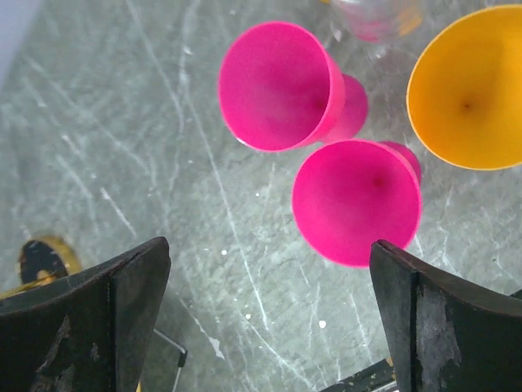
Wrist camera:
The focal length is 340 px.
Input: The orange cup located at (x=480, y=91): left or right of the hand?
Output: right
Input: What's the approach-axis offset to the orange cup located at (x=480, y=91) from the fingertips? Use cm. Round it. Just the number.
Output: 15
